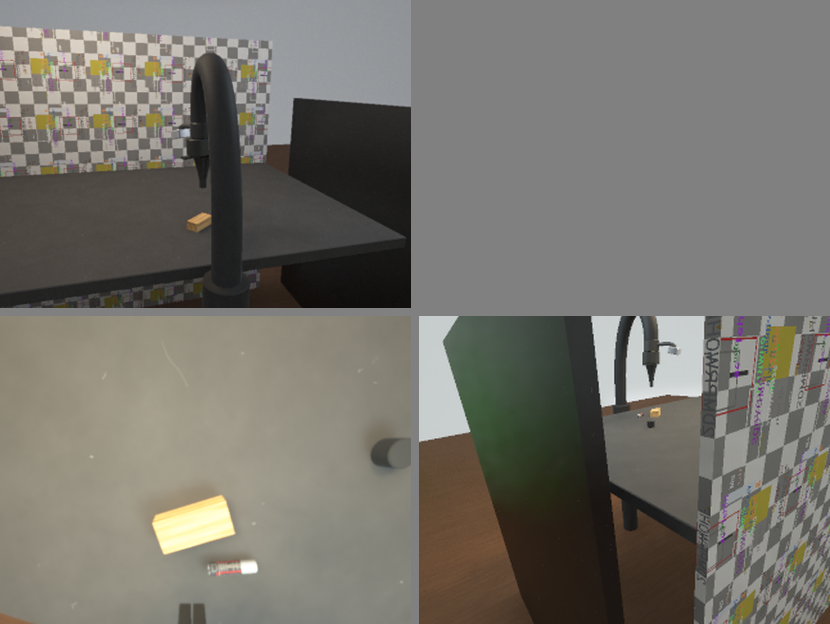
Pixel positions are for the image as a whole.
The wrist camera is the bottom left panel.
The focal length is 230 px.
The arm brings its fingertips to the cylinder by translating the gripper 18 cm to the right, 9 cm up and 9 cm forward.
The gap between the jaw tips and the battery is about 12 cm.
